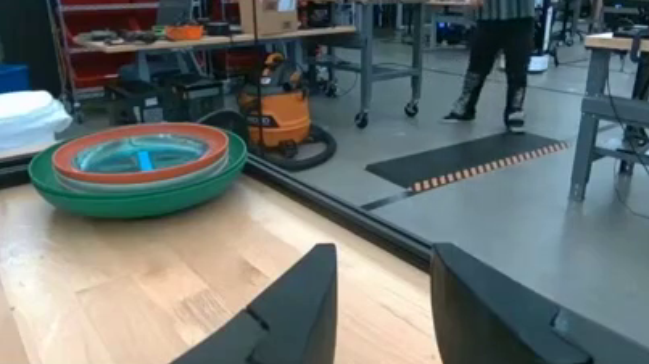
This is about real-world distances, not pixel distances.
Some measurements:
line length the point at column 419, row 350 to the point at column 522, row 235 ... 2.10 metres.
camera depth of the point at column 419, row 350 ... 0.36 metres.
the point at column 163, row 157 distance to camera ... 0.63 metres.
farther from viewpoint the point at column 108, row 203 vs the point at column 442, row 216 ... The point at column 442, row 216.
